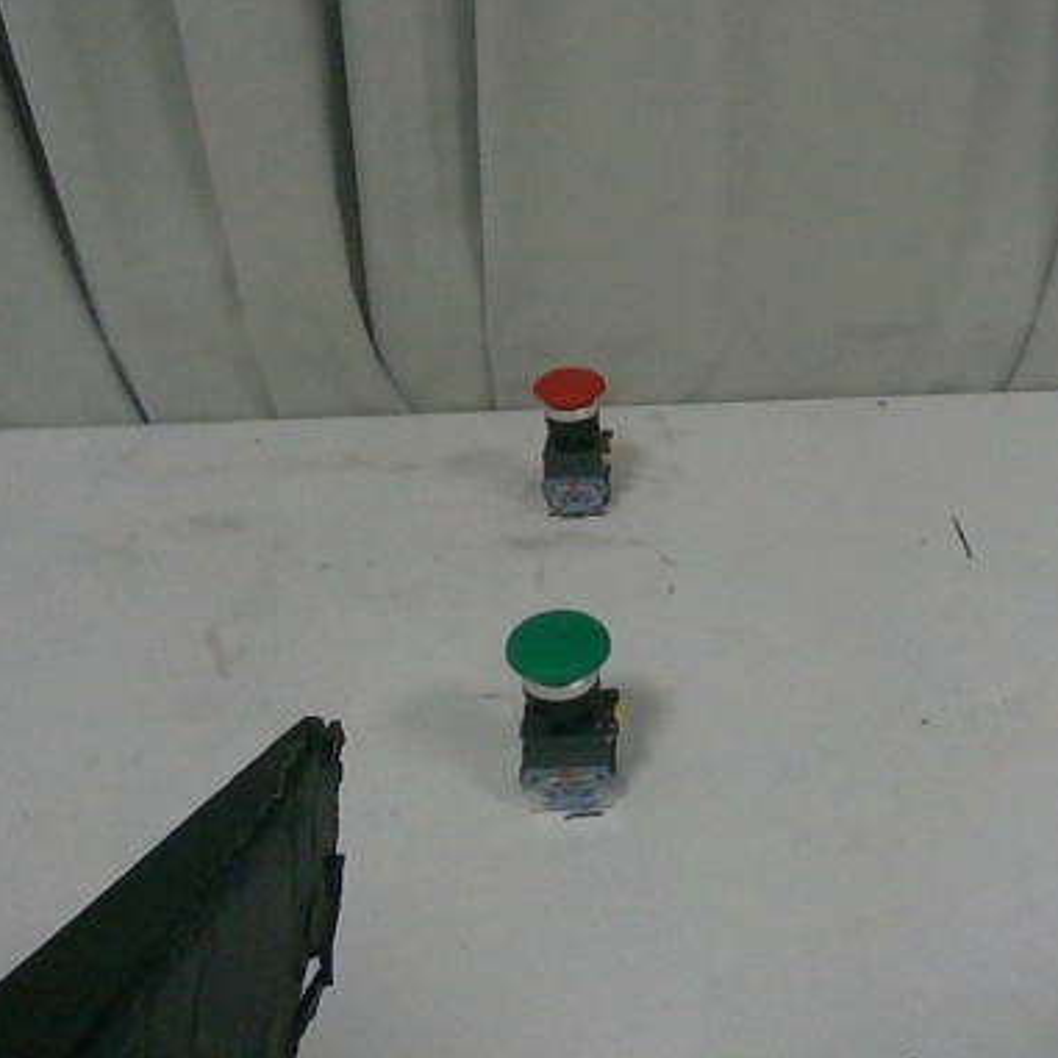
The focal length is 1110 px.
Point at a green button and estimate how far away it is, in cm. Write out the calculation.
Position in the image: (559, 648)
Opposite edges: (509, 664), (606, 631)
Size in the image = sqrt((606 - 509)**2 + (664 - 631)**2) = 102 px
Real size ~ 3.7 cm
Depth = focal length * real size / size in the image = 1110 * 3.7 / 102 = 40.3 cm
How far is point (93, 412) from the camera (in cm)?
70.6
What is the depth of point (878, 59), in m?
0.584
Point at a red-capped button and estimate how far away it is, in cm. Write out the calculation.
Position in the image: (565, 390)
Opposite edges: (534, 388), (603, 388)
Size in the image = 603 - 534 = 69 px
Real size ~ 3.7 cm
Depth = focal length * real size / size in the image = 1110 * 3.7 / 69 = 59.5 cm
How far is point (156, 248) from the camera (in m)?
0.637
